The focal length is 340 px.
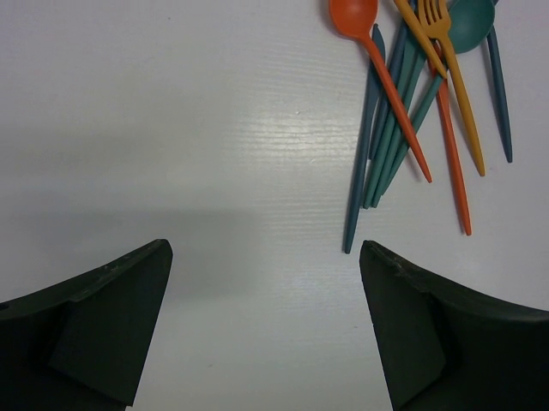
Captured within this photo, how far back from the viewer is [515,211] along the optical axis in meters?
0.32

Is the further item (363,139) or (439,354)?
(363,139)

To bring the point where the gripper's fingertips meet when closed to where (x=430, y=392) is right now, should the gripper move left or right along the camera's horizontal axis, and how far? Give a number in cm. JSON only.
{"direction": "right", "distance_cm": 4.5}

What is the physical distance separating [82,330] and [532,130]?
0.38 m

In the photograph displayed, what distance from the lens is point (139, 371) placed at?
0.12 metres

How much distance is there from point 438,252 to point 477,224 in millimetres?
47

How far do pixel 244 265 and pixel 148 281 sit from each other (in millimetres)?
151

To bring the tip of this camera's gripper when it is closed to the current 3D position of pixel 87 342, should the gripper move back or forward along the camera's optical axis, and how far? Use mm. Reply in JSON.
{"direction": "back", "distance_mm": 65}

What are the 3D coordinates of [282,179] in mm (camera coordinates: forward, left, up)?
(268, -5, 25)

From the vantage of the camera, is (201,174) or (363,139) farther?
(363,139)

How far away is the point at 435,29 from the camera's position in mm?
265

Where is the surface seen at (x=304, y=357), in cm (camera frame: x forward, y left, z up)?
(29.9, -2.5, -13.2)

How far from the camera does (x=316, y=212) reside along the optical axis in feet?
0.92

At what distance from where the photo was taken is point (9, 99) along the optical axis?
8.66 inches

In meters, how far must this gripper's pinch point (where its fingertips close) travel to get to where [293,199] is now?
0.13

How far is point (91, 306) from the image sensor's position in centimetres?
8.6

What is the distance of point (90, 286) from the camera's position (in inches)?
3.58

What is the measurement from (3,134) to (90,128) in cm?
5.4

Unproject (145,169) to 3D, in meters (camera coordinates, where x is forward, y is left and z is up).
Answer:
(0.245, 0.096, 0.030)

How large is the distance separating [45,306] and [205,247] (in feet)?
0.62

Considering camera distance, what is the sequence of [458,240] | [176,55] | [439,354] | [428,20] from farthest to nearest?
[458,240] > [428,20] > [176,55] > [439,354]

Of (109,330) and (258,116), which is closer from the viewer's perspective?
(109,330)

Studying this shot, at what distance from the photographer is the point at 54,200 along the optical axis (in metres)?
0.23

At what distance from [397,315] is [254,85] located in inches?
7.96

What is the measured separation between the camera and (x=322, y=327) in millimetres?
298

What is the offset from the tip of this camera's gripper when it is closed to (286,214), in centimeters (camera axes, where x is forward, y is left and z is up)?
(12.5, -1.4, 1.3)

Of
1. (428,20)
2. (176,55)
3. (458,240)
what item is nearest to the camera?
(176,55)
